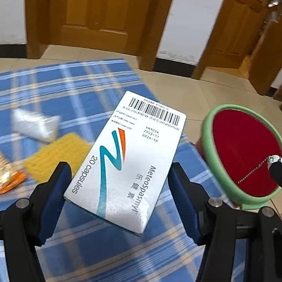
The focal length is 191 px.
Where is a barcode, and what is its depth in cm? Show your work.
Position in the image: (154, 112)
Edge pixels: (130, 101), (179, 121)
Apparent size = sqrt((179 - 130)^2 + (121 - 101)^2) = 53 px
Real size ≈ 3.5 cm
Distance from the camera = focal length * real size / apparent size = 191 * 3.5 / 53 = 12.6 cm
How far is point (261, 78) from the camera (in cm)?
158.3
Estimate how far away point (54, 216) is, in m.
0.08
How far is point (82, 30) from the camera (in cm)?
139.5
